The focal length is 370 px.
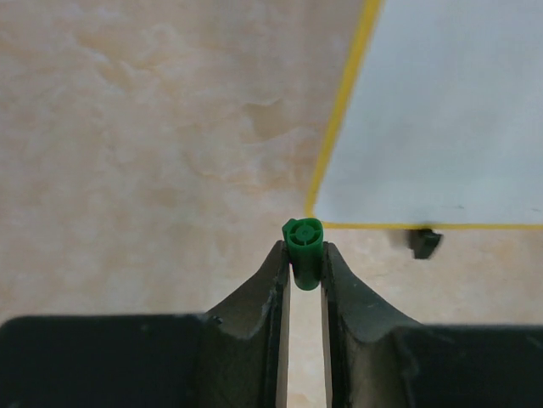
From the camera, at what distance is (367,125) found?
175 mm

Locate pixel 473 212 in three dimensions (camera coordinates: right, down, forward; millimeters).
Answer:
(147, 6, 253)

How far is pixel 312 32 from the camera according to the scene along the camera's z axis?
11.20 inches

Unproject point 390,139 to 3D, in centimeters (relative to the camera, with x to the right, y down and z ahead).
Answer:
(6.1, -3.3, 18.3)

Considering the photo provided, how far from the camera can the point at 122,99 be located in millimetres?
278

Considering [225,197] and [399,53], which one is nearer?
[399,53]

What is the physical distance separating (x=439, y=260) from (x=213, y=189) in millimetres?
197

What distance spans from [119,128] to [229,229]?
0.109m

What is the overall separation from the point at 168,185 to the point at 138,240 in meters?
0.046

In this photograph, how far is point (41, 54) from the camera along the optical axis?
27.3cm

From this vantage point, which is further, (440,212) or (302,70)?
(302,70)

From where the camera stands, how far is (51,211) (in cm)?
27.8

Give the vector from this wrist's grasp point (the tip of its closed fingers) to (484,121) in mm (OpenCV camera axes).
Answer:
(93, -61, 26)

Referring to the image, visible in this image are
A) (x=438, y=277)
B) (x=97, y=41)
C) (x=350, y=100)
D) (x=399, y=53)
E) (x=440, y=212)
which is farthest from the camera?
(x=438, y=277)

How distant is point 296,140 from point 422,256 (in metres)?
0.132

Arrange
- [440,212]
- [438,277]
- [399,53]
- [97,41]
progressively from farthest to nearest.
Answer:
[438,277]
[97,41]
[440,212]
[399,53]

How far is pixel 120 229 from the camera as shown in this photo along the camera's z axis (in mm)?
282

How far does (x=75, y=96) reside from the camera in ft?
0.904

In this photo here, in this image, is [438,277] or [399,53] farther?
[438,277]

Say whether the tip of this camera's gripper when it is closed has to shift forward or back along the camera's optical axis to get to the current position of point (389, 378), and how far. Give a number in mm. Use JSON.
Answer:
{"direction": "back", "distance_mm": 108}

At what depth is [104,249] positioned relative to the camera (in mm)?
282

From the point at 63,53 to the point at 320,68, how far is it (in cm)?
18.6

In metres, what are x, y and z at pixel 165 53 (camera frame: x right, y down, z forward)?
(-0.077, -0.111, 0.278)

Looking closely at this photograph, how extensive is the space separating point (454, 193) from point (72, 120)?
0.271 metres

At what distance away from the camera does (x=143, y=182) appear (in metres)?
0.281

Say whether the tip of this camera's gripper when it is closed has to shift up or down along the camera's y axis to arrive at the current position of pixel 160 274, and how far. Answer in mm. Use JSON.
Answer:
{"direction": "down", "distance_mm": 33}

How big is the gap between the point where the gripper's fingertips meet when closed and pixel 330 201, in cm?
9.1
